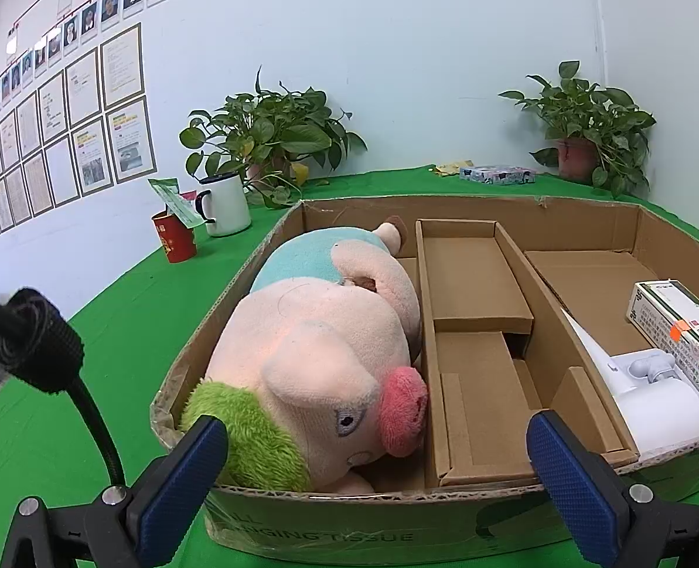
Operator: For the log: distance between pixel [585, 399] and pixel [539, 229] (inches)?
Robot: 12.1 in
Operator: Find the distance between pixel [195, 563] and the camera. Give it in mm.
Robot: 113 mm
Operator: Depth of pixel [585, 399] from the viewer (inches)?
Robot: 4.7 in
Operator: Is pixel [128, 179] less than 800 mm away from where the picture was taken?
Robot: no
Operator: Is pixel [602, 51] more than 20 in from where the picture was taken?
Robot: yes
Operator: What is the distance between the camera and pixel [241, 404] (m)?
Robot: 0.113 m
